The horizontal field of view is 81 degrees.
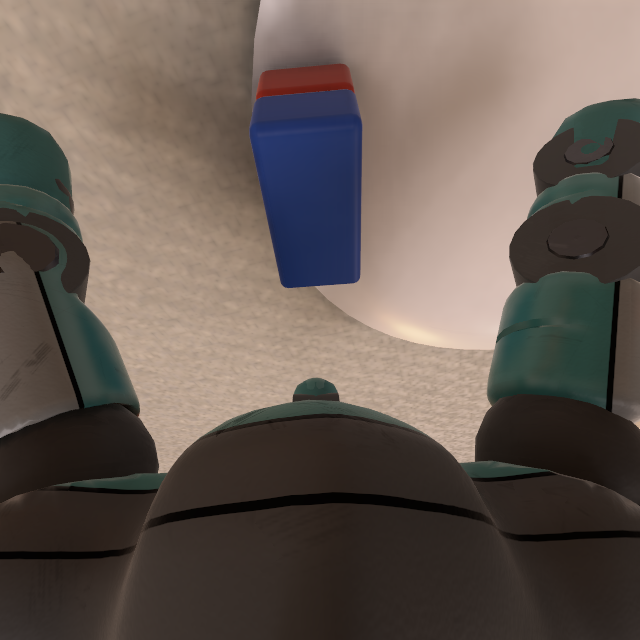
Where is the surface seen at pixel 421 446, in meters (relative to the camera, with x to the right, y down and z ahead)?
(0.010, 0.012, 0.035)

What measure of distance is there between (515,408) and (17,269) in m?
0.08

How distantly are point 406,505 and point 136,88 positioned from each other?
16.0cm

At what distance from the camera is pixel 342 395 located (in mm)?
311

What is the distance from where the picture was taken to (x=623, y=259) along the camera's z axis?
0.06 m

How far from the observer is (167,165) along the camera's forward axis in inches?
6.16

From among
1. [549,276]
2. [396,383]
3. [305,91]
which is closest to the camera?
[549,276]

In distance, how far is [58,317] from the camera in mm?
62

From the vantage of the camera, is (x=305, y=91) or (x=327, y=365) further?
(x=327, y=365)

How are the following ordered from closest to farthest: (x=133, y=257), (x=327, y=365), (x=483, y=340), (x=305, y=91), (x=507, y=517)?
(x=507, y=517) → (x=305, y=91) → (x=133, y=257) → (x=483, y=340) → (x=327, y=365)

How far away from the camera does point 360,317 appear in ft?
0.74

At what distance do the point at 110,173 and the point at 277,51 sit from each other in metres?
0.09

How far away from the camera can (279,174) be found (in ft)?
0.35

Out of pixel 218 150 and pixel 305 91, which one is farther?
pixel 218 150

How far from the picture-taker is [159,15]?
119 mm

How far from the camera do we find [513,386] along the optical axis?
0.06m

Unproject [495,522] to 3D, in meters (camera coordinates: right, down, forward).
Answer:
(0.019, 0.022, 0.041)

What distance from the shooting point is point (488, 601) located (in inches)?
1.20

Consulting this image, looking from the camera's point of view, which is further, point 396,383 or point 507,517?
point 396,383

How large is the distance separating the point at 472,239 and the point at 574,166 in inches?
4.48

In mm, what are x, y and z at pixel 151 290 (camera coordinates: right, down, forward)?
(-95, -17, 212)

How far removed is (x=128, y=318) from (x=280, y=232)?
153mm

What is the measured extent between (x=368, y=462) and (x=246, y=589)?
0.49 inches
